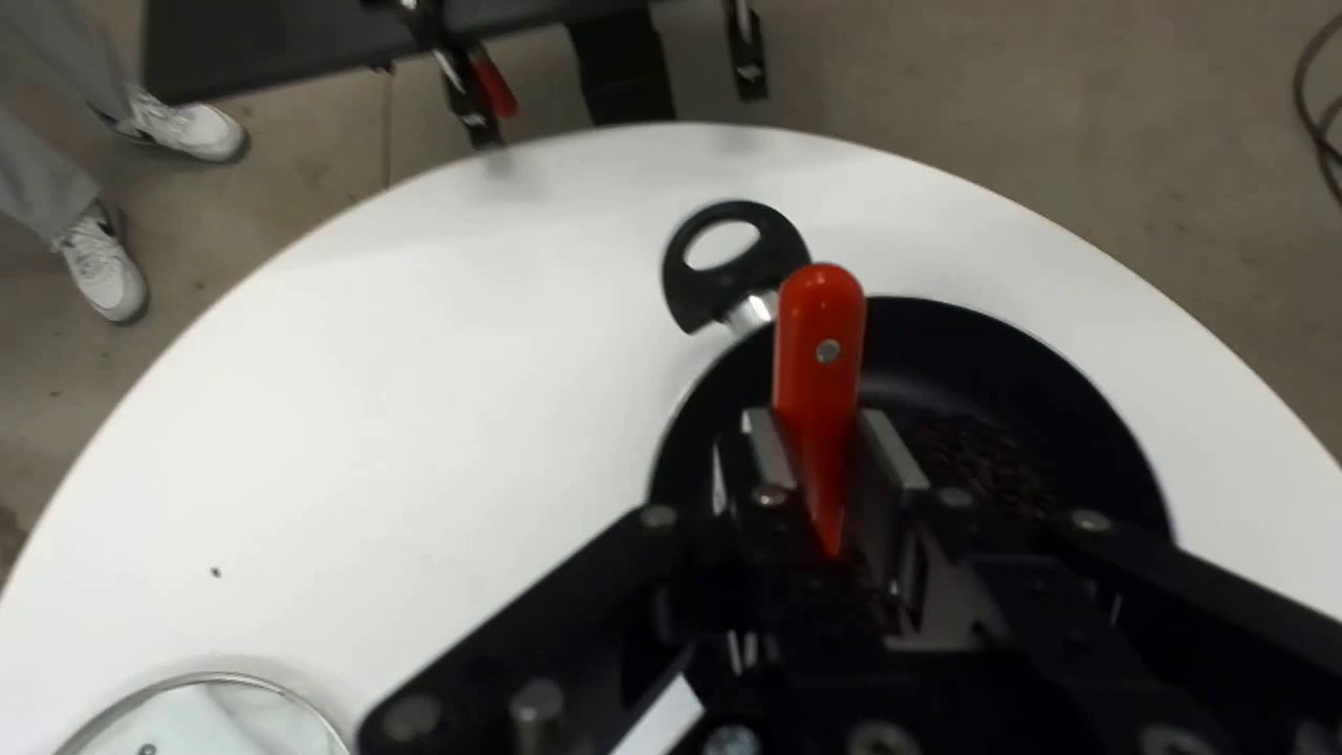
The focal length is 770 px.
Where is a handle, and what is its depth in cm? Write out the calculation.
Location: (706, 292)
Edges: (664, 292), (787, 221)
Span in pixels = sqrt((787 - 664)**2 + (292 - 221)**2) = 142 px
Actual span ~ 7.7 cm
Depth = focal length * actual span / span in pixels = 770 * 7.7 / 142 = 41.8 cm
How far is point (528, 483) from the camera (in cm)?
50.5
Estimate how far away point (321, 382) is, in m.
0.541
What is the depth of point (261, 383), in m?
0.545
